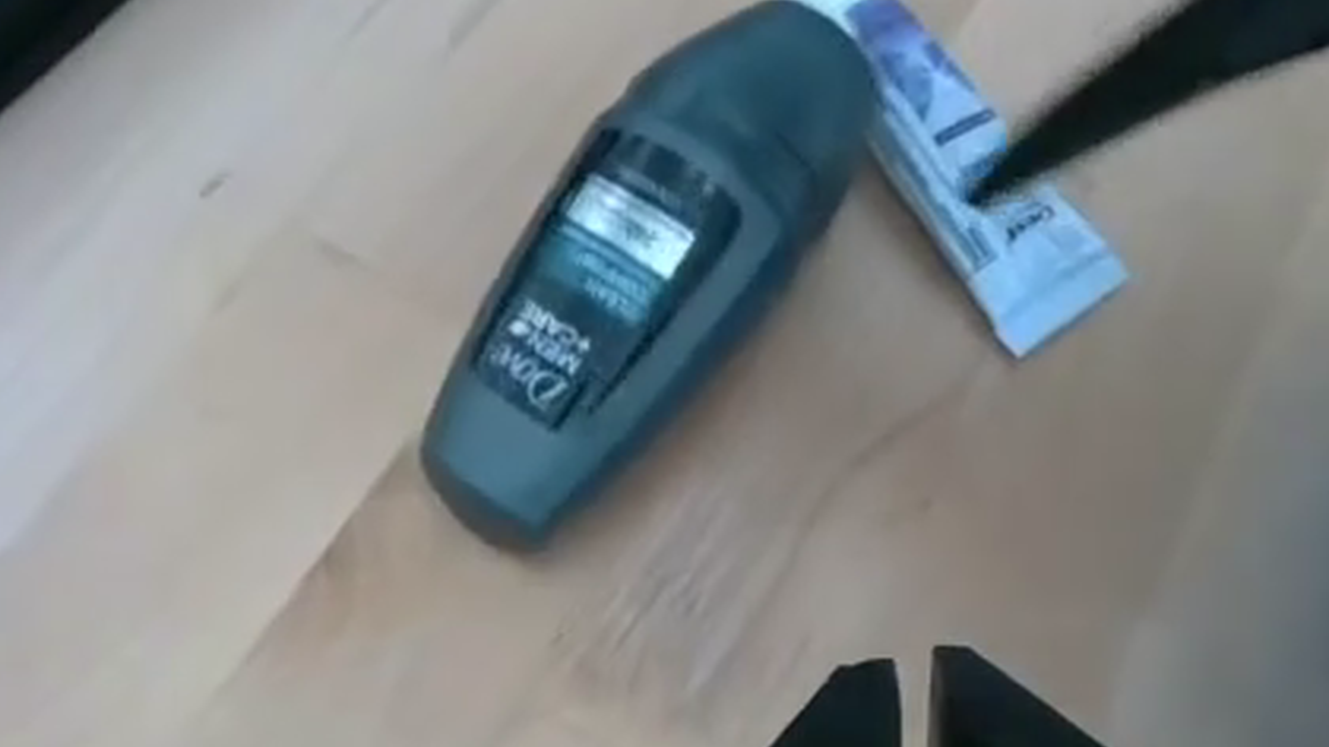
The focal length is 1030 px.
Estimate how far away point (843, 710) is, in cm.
8.8
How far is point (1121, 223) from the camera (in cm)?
23.1
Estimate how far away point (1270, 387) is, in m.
0.220
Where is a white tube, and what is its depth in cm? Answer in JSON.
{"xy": [1033, 257], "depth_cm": 21.7}
